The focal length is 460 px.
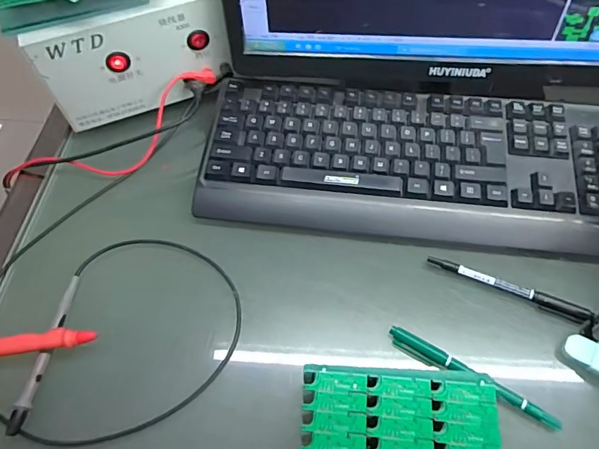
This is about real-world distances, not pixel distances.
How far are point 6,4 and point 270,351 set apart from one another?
1.180 ft

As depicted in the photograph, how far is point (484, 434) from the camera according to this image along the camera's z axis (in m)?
0.298

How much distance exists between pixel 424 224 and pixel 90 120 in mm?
364

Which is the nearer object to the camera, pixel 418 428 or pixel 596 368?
pixel 418 428

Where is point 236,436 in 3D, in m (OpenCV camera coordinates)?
(-0.048, 0.163, 0.357)

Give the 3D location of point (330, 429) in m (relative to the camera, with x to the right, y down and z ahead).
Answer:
(0.020, 0.135, 0.303)

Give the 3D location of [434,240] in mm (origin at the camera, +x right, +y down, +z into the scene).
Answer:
(124, 14, 420)

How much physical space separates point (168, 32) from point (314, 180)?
0.203m

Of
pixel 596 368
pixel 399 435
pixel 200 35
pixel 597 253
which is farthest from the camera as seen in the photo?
pixel 200 35

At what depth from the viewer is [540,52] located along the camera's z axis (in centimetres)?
41.5

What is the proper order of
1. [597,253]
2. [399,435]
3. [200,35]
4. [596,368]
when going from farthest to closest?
[200,35], [597,253], [596,368], [399,435]

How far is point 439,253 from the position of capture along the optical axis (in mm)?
412

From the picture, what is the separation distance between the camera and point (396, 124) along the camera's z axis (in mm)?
454

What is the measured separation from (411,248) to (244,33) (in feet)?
0.835

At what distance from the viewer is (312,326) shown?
15.59 inches

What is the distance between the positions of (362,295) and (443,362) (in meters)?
0.087

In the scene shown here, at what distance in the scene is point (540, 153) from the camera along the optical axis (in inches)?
17.06

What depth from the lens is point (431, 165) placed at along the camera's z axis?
432mm

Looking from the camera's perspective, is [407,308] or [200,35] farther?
[200,35]

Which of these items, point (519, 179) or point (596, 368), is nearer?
point (596, 368)

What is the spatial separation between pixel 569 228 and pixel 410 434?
0.802 ft

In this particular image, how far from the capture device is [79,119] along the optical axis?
0.492 m

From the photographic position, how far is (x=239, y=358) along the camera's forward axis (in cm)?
37.8
